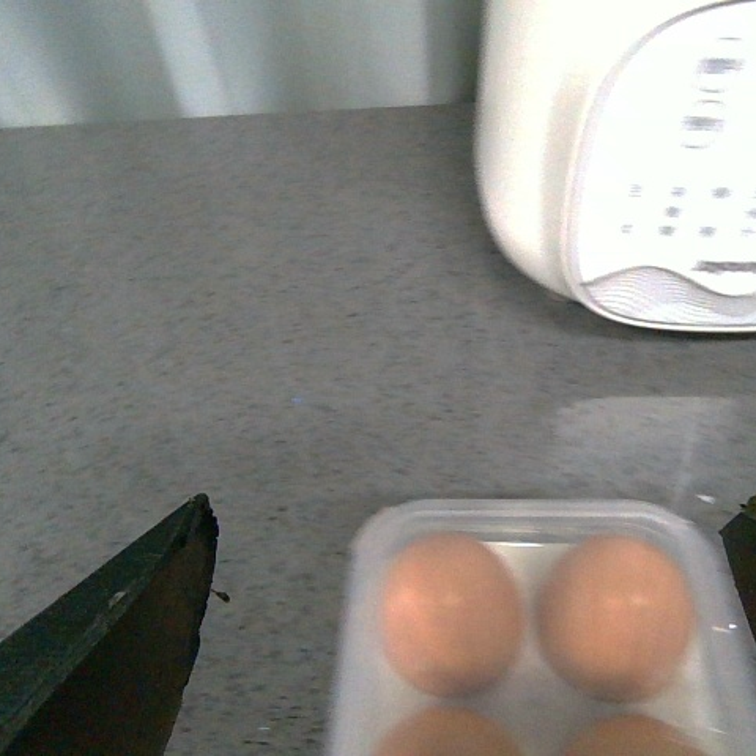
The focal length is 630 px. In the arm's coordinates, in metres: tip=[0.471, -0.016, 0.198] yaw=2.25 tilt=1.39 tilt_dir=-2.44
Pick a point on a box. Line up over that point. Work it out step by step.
Box: pixel (541, 630)
Where the gripper would land: (468, 708)
Offset right in the image ≈ 0.021 m
Offset up in the image ≈ 0.021 m
Image right, in the arm's axes = (cos(yaw), sin(yaw)) = (cos(2.25), sin(2.25)) = (-0.628, 0.778)
Image up, in the arm's axes = (-sin(yaw), cos(yaw)) = (-0.778, -0.628)
Move = offset right × image right + offset up × image up = 0.021 × (-0.628, 0.778) + 0.021 × (-0.778, -0.628) = (-0.030, 0.003) m
Goal = tip + move = (0.471, -0.016) + (-0.030, 0.003) = (0.441, -0.013) m
Distance to move = √((-0.030)² + 0.003²) = 0.030 m
Lined up before moving (within 0.02 m)? 0.030 ≥ 0.02, so no
